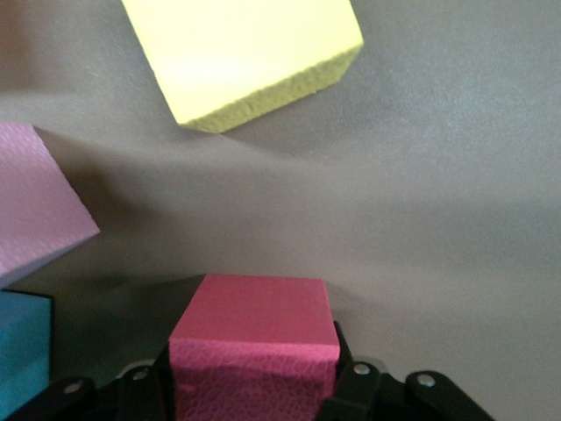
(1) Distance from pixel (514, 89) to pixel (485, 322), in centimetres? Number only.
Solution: 11.3
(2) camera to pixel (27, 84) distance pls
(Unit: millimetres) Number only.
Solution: 156
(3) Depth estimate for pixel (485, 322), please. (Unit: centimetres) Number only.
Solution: 17.2
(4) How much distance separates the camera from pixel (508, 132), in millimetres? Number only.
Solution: 154
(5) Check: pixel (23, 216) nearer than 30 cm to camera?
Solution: Yes
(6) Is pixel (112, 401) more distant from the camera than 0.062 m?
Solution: Yes
